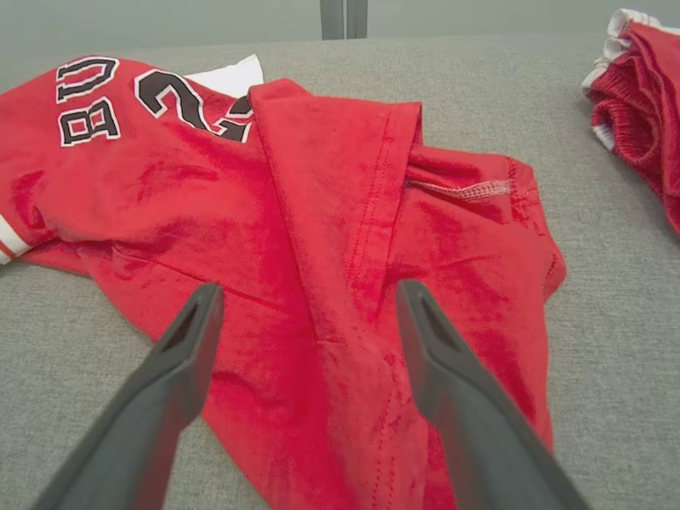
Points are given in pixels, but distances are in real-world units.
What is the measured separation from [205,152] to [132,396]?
202mm

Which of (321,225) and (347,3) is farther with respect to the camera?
(347,3)

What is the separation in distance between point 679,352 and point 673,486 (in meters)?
0.059

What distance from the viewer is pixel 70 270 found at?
230 millimetres

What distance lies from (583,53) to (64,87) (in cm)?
41.3

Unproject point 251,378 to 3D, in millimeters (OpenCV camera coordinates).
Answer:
(-38, 54, 185)

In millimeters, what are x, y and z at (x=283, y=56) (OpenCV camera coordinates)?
(-53, -187, 405)

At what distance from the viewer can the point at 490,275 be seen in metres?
0.204

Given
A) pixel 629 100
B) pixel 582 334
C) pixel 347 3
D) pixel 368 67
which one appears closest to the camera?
pixel 582 334

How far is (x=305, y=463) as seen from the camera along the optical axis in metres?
0.171

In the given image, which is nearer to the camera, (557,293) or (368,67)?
(557,293)

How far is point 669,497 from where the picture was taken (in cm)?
17.5

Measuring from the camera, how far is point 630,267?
232 mm

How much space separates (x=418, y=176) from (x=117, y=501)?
21.7 centimetres

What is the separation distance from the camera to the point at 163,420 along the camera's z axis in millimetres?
70

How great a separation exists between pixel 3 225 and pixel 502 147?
305 mm

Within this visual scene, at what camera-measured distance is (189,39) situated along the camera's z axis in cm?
71.9

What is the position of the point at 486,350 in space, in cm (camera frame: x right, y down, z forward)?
(6.2, 4.1, 19.2)

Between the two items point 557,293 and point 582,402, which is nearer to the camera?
point 582,402

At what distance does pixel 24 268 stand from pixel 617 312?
31.7 cm

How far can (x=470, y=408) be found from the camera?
0.252 feet

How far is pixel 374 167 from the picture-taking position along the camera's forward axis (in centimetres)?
24.6

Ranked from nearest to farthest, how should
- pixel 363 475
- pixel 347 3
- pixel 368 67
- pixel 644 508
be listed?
pixel 363 475
pixel 644 508
pixel 368 67
pixel 347 3
